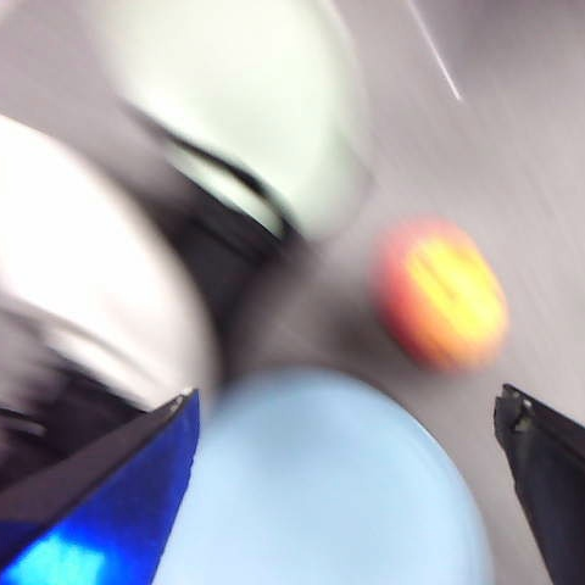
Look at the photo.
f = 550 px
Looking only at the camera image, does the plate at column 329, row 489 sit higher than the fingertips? no
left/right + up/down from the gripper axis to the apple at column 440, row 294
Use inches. right 2.2 / down 1.8
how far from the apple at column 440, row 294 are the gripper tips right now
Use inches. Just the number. 8.2
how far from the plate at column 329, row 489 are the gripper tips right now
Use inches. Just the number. 9.4
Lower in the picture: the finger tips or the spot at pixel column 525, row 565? the spot at pixel column 525, row 565
